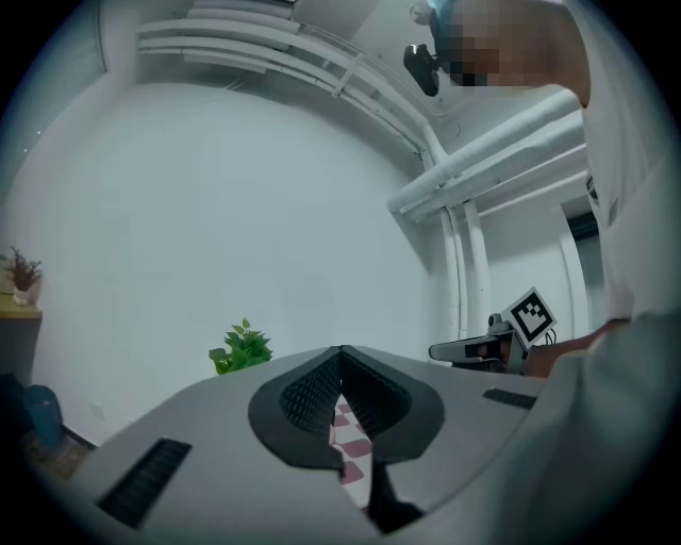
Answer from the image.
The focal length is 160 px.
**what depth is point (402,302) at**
109.4 cm.

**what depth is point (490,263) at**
90.8 cm.

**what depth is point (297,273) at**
76.5 cm.

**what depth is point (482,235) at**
83.1 cm.

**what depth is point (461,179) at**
84.3 cm.

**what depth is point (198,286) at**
53.7 cm.

